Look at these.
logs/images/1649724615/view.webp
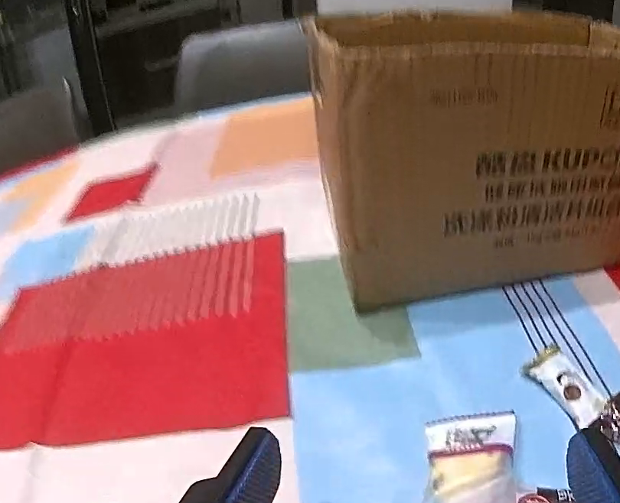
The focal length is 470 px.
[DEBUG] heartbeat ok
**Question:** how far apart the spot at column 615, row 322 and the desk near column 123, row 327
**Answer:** about 31.4 cm

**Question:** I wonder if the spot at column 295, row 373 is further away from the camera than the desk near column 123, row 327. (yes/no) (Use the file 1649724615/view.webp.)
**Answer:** no

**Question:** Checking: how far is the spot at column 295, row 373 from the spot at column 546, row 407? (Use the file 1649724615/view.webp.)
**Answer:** about 13.1 cm

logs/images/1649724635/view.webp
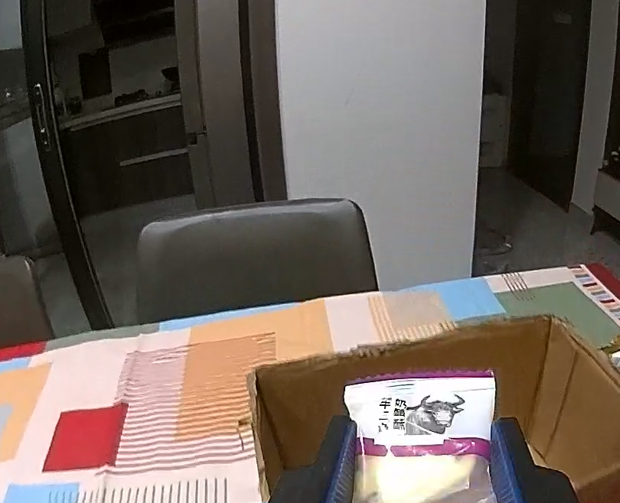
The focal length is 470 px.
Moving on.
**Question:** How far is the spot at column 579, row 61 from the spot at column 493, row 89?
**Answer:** about 103.4 cm

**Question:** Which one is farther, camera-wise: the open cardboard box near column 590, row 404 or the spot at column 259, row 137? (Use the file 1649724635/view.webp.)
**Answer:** the spot at column 259, row 137

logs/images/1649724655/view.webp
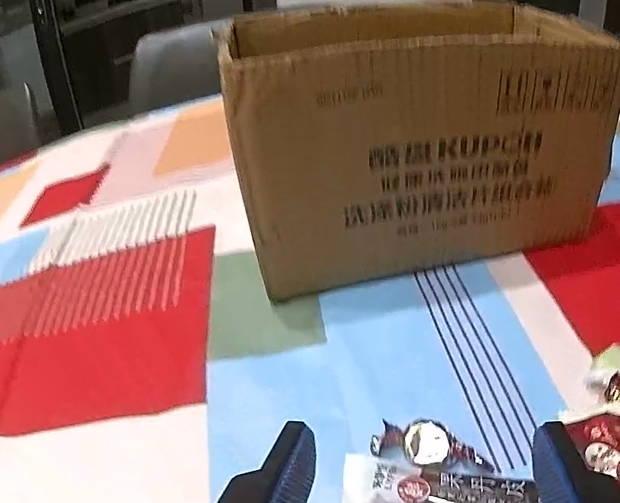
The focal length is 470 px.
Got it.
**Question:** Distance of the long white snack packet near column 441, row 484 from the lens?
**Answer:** about 17.0 cm

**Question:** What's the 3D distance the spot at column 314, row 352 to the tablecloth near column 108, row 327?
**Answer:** about 15.0 cm

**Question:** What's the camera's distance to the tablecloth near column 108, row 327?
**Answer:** about 30.2 cm

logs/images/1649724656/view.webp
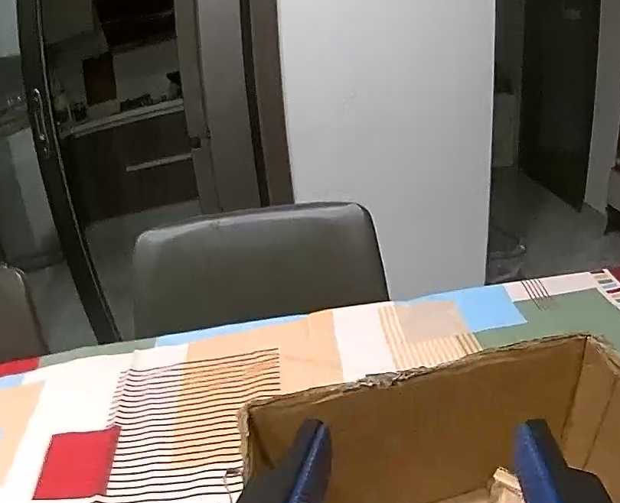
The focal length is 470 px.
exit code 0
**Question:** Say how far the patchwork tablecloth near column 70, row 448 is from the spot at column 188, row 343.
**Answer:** about 20.6 cm

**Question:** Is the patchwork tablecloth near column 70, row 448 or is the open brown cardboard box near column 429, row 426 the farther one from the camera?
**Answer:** the patchwork tablecloth

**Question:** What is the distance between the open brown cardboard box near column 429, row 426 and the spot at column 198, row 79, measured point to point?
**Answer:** about 139.4 cm

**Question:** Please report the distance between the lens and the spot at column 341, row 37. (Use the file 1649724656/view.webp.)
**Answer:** about 114.9 cm

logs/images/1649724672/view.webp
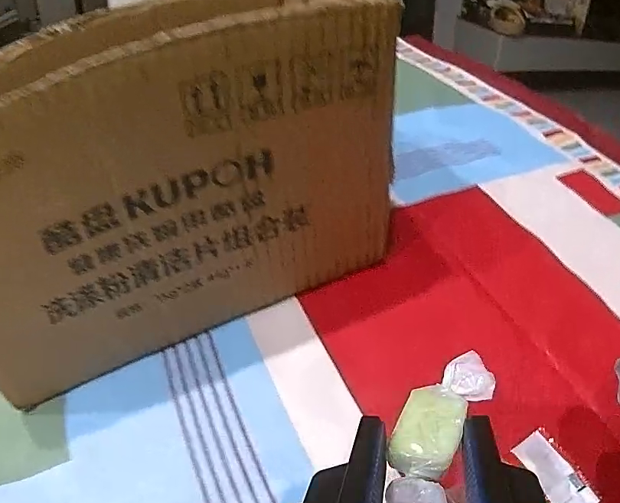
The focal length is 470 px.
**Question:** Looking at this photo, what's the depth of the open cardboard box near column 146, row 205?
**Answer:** about 18.3 cm

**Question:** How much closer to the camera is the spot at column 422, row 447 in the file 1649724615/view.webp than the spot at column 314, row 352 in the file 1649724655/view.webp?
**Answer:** 6.3 cm

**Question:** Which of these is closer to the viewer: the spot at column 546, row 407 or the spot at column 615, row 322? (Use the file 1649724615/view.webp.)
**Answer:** the spot at column 546, row 407

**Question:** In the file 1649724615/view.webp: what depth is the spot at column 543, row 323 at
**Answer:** about 24.3 cm

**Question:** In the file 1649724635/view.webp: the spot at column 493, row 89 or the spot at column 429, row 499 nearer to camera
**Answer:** the spot at column 429, row 499

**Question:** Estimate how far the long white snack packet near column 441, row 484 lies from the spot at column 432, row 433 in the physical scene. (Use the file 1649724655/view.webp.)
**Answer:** about 2.5 cm

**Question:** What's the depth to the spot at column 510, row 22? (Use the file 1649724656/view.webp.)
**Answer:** about 296.0 cm

